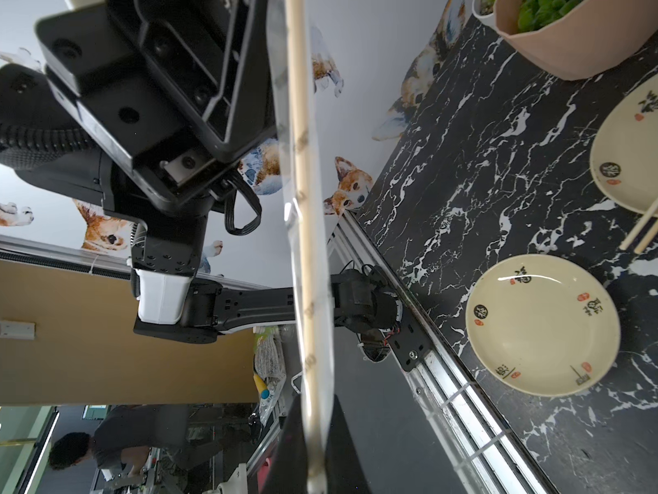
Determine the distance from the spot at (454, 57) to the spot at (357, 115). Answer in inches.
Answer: 8 inches
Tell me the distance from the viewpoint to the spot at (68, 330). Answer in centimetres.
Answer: 79 centimetres
